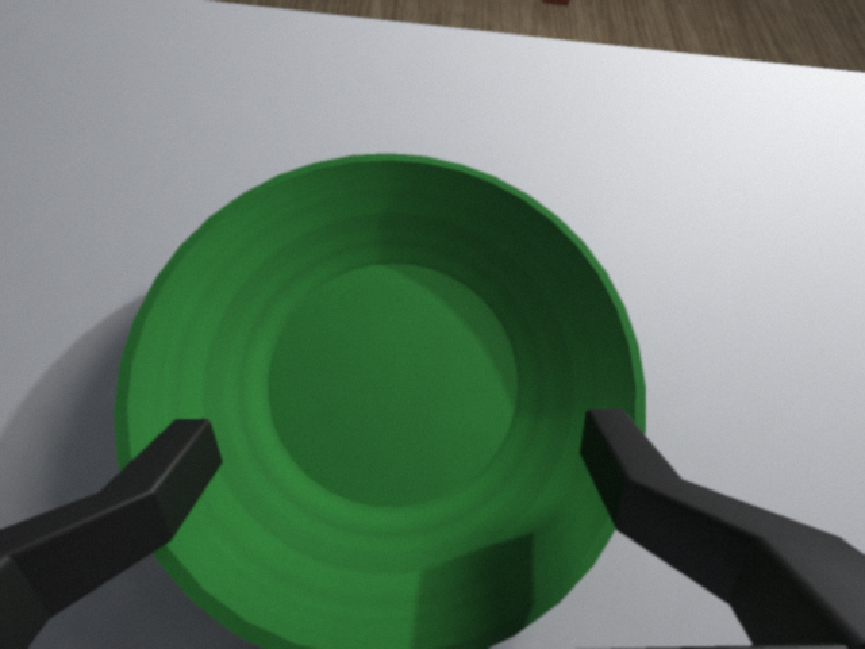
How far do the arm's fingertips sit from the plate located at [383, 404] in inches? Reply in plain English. Measured at the fingertips, my distance to the plate located at [383, 404] is 1.1 inches.
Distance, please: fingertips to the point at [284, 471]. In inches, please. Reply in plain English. Measured from the fingertips, the point at [284, 471] is 1.6 inches away.
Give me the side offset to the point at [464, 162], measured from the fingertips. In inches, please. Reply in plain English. The arm's lateral step to align the jaws with the point at [464, 162] is 0.9 inches right.
